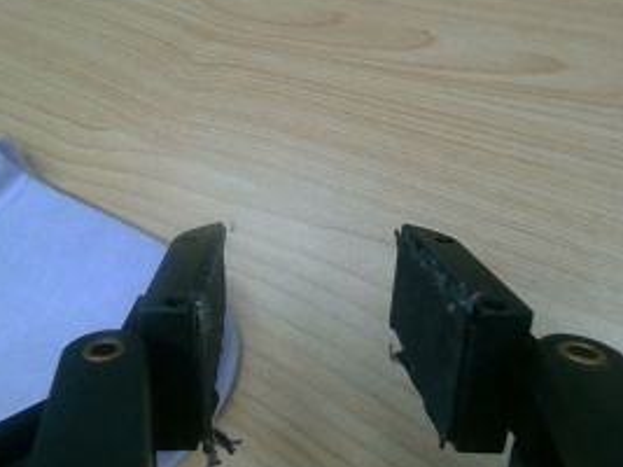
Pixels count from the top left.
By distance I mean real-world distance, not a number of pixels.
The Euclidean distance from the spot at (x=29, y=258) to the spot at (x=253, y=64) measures 12 cm.
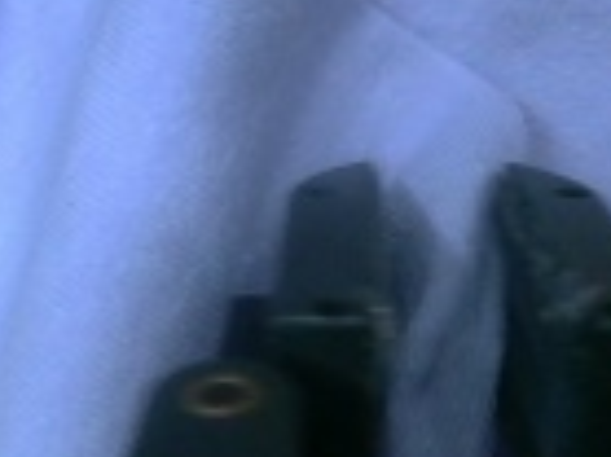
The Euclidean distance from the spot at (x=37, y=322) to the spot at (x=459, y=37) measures 5 cm.
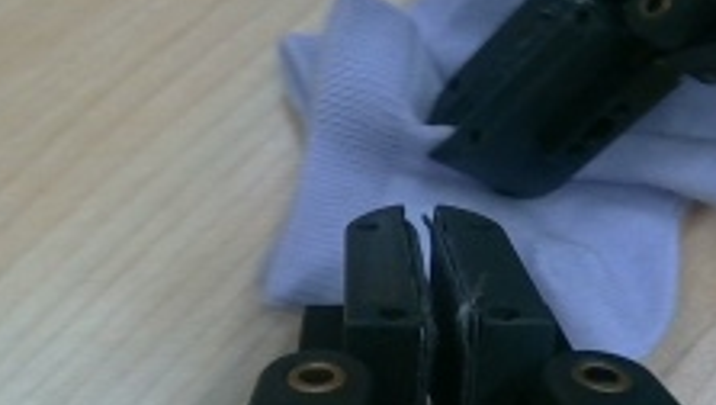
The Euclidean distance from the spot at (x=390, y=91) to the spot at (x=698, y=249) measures 7 cm.
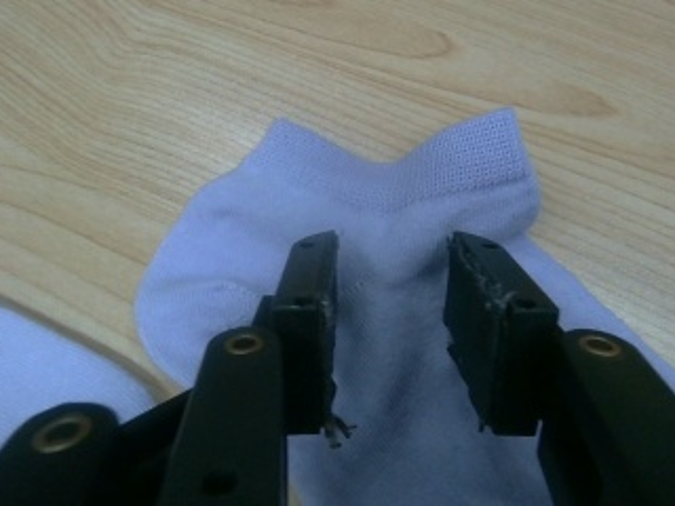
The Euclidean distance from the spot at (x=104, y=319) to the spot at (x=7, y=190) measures 5 cm.
